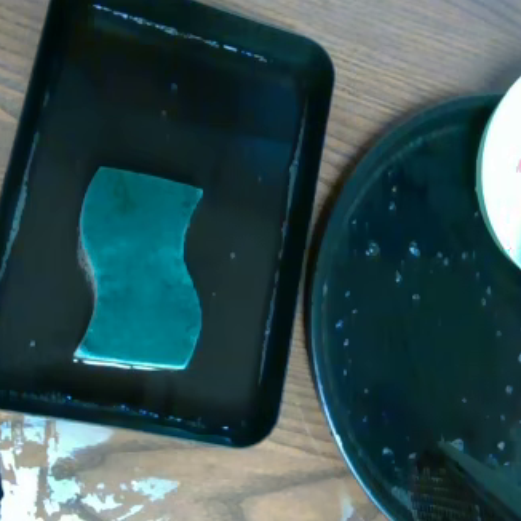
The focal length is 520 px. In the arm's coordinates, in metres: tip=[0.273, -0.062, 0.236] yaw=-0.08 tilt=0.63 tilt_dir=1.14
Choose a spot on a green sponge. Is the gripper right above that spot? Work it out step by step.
Green sponge: pixel (139, 267)
Going straight down, the gripper lands at: (111, 382)
Error right in the picture ≈ 0.012 m
Error up in the picture ≈ 0.070 m
Picture right, in the arm's axes = (cos(yaw), sin(yaw)) = (cos(-0.08), sin(-0.08)) = (0.997, -0.080)
Picture up, in the arm's axes = (-sin(yaw), cos(yaw)) = (0.080, 0.997)
Move = error right * picture right + error up * picture up = 0.012 * (0.997, -0.080) + 0.070 * (0.080, 0.997) = (0.018, 0.069) m
Goal = tip + move = (0.273, -0.062) + (0.018, 0.069) = (0.291, 0.007) m
Length of the move = sqrt(0.018^2 + 0.069^2) = 0.071 m
Lined up (within 0.02 m)? 0.071 >= 0.02, so no
